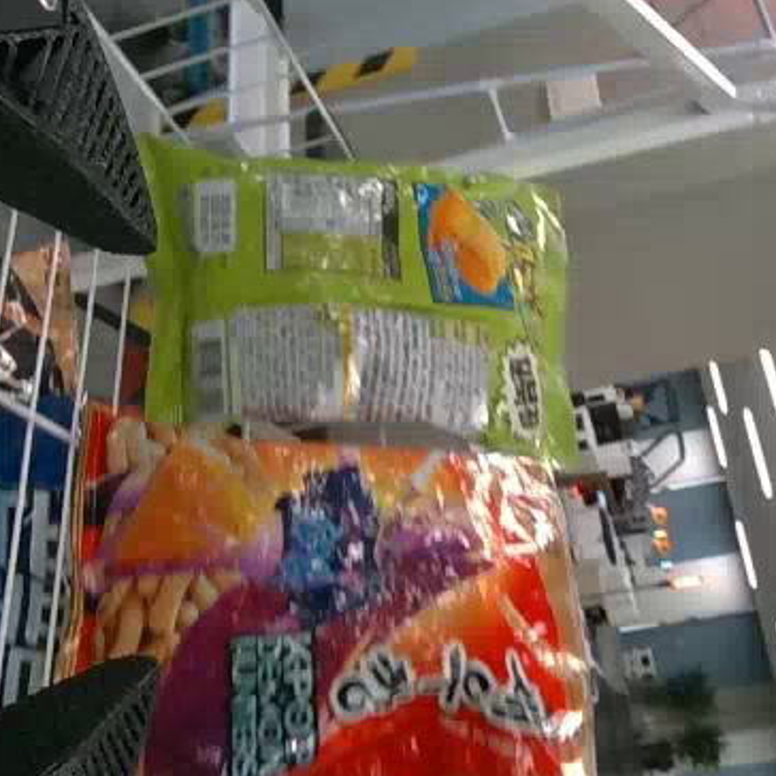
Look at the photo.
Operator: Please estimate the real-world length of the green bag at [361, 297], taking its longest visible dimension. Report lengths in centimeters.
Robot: Around 21.5cm, longest side.
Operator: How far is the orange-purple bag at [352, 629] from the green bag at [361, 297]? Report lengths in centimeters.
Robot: ~16.0cm
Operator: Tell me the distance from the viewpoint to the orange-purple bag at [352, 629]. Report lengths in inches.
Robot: It's 12.7in away.
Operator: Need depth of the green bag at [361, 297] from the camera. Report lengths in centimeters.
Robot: About 39.8cm from the camera.
